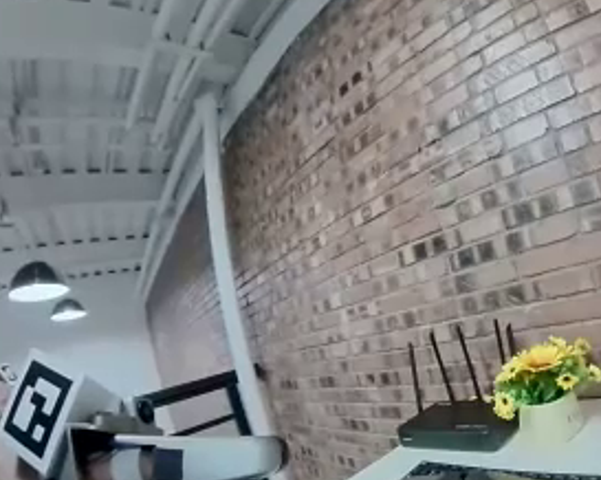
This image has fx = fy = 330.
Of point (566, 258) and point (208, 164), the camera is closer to point (566, 258).
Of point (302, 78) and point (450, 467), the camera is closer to point (450, 467).
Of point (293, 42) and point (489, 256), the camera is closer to point (489, 256).
